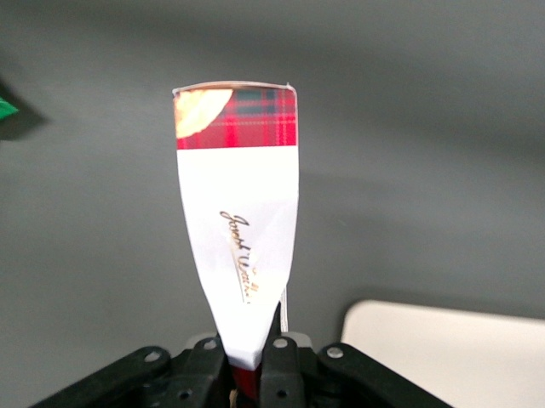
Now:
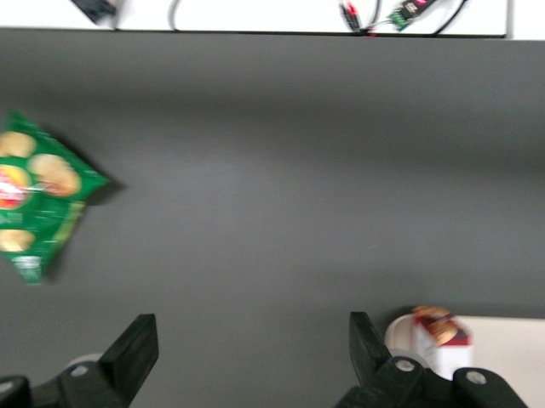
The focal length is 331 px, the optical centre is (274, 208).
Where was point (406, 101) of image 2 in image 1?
[442, 62]
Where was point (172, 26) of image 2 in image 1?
out of view
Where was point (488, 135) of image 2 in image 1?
[530, 118]
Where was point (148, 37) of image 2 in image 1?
out of view
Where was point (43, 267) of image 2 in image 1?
out of view
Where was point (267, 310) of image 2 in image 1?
hidden
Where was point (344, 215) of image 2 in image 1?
[344, 194]
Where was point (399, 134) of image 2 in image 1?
[426, 103]
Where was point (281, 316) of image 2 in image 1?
hidden
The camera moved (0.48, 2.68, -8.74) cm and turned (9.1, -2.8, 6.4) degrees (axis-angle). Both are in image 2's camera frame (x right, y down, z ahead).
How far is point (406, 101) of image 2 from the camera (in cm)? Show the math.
Match in image 1: (442, 62)
Lens distortion: small
With the camera's turn undone = (442, 62) rotated by (-9.1, 2.8, -6.4) degrees = (438, 101)
Parallax in x = 438 - 406 = 32 px
Pixels from centre = 438 - 274 = 164 px
Depth = (focal length × move right - pixels from centre × move ahead) / parallax = (331 × 0.48 - 164 × (-8.74)) / 32 = (158.88 - (-1433.36)) / 32 = 1592.24 / 32 = 49.8 cm
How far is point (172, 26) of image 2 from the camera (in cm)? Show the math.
Match in image 1: out of view, so can't triangulate
Estimated depth ≈ 53.9 cm
